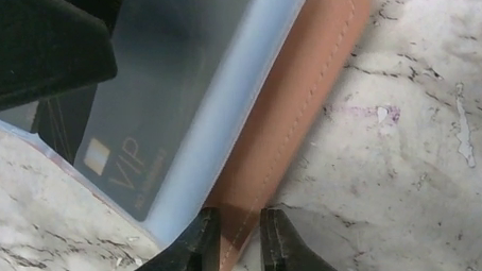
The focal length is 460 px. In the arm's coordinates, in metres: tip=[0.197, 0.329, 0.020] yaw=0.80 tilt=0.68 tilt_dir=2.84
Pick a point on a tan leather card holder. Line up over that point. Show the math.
Tan leather card holder: at (332, 19)
Going straight down, the gripper lands at: (243, 216)
Error right in the picture ~ 0.027 m
Error up in the picture ~ 0.061 m
Picture right, in the arm's axes = (cos(yaw), sin(yaw)) = (cos(0.80), sin(0.80)) = (0.697, 0.717)
Picture up, in the arm's axes = (-sin(yaw), cos(yaw)) = (-0.717, 0.697)
Move = error right * picture right + error up * picture up = 0.027 * (0.697, 0.717) + 0.061 * (-0.717, 0.697) = (-0.025, 0.062) m
Target = tip + move = (0.197, 0.329) + (-0.025, 0.062) = (0.172, 0.391) m
Length of the move = sqrt((-0.025)**2 + 0.062**2) = 0.067 m
Lined up to begin with (within 0.02 m)? 0.067 >= 0.02, so no
